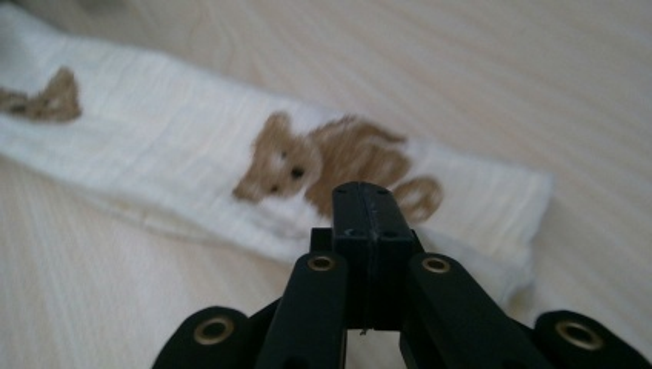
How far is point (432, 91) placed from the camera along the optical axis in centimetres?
16.0

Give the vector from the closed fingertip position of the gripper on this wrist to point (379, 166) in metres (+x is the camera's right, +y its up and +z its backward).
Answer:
(0.010, 0.015, -0.005)

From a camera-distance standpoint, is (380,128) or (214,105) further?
(214,105)

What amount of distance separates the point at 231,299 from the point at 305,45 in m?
0.132

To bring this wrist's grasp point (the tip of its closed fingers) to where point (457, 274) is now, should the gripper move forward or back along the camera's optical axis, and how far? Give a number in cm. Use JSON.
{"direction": "back", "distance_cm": 4.6}

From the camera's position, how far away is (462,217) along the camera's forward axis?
104mm

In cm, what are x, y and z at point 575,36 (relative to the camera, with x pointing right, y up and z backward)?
(13.0, 7.8, -17.2)

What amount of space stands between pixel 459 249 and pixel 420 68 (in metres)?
0.105

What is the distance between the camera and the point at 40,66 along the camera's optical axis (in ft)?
0.533

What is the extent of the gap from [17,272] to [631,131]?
0.260 metres

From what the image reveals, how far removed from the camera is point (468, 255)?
0.097 m

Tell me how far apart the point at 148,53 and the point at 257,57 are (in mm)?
55

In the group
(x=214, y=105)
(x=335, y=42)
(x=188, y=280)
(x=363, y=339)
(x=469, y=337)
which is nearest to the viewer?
(x=469, y=337)

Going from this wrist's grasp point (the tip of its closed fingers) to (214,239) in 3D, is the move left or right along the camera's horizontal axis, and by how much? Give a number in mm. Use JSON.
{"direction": "left", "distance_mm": 51}

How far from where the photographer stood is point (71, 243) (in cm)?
13.4

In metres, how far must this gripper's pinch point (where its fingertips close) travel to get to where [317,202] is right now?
0.012

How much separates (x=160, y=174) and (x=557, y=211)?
0.154 meters

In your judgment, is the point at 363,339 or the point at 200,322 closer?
the point at 200,322

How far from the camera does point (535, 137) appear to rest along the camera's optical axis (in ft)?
0.478

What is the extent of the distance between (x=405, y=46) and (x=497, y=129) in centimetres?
6.5

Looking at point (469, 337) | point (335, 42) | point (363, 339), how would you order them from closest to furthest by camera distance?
point (469, 337) → point (363, 339) → point (335, 42)

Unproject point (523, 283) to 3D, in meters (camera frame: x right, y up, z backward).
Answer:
(0.058, -0.029, -0.097)

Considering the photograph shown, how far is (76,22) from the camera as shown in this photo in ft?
0.657

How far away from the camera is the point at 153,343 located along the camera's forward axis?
4.55 inches

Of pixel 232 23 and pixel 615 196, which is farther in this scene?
pixel 232 23

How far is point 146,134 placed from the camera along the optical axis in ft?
0.464

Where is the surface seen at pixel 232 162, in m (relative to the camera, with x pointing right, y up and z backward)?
(-0.035, 0.009, -0.129)
